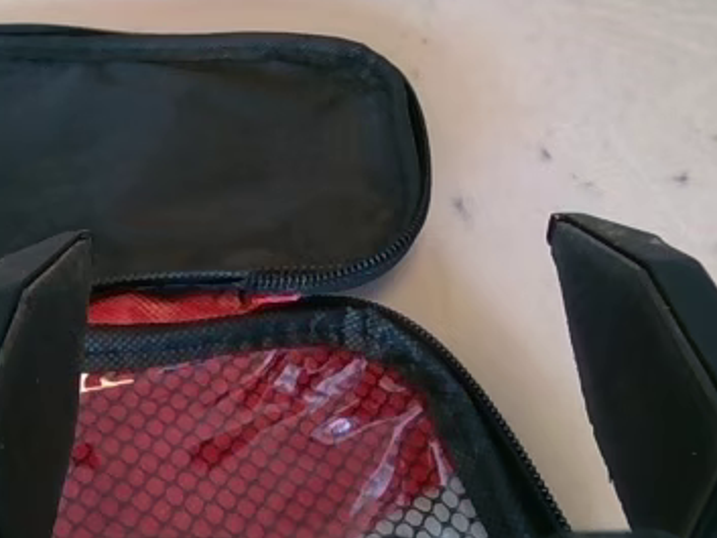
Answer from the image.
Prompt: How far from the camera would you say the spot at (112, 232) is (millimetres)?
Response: 200 millimetres

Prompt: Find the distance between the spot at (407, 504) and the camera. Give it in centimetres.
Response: 16.1 centimetres

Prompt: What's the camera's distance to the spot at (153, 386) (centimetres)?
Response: 16.9 centimetres

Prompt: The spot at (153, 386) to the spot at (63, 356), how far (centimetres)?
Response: 6.7 centimetres

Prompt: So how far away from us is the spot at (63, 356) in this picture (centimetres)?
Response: 10.4 centimetres

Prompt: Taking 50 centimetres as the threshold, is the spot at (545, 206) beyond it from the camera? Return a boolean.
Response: False

